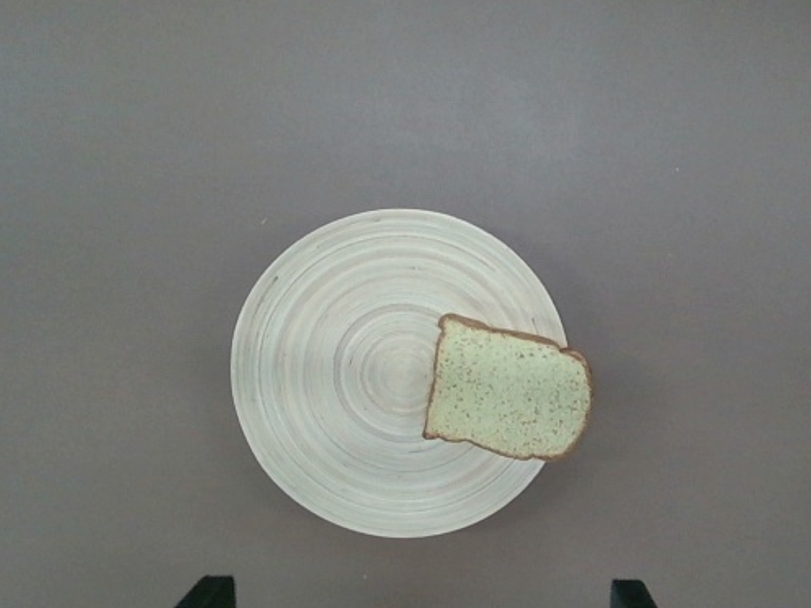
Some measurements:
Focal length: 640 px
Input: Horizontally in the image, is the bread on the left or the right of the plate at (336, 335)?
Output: Right.
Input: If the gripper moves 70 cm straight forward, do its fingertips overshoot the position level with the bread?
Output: Yep.
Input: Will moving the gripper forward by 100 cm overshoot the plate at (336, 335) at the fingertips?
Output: Yep.
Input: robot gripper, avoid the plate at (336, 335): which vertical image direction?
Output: Down.
